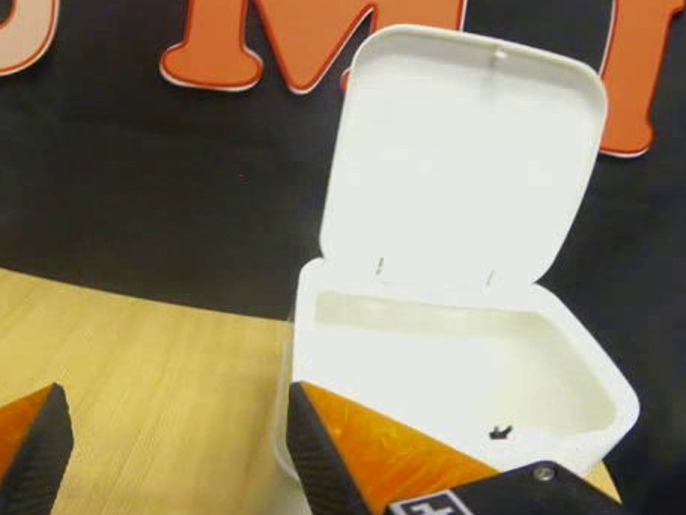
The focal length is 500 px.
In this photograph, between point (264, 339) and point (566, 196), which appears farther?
point (264, 339)

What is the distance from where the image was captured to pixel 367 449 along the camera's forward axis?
0.384 feet

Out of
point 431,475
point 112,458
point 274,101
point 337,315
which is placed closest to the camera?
point 431,475

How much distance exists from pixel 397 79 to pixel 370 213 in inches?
4.01

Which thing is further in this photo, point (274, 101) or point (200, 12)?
point (274, 101)

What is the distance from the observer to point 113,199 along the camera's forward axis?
58.1 centimetres

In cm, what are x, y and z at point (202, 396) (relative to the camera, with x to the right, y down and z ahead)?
(-15.9, 19.8, 55.5)

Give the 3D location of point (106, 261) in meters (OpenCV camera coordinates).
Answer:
(-0.344, 0.013, 0.647)

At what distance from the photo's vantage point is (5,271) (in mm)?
660

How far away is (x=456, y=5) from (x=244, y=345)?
56.1cm

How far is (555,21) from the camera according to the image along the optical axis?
0.471 meters

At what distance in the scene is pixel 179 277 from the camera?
670 mm

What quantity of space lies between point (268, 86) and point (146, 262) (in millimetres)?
340

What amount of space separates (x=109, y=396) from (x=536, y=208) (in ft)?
1.638

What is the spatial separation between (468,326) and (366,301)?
0.094m

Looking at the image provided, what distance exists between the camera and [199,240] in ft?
2.059

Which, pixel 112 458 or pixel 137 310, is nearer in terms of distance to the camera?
pixel 112 458

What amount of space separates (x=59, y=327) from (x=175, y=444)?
0.277m

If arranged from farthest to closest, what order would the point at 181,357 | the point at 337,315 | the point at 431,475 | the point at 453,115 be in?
the point at 181,357, the point at 337,315, the point at 453,115, the point at 431,475

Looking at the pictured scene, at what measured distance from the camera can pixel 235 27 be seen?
1.477 feet

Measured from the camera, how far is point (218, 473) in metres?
0.452

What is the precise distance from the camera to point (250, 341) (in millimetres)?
677

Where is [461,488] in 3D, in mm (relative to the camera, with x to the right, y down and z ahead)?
(30, 55, 90)
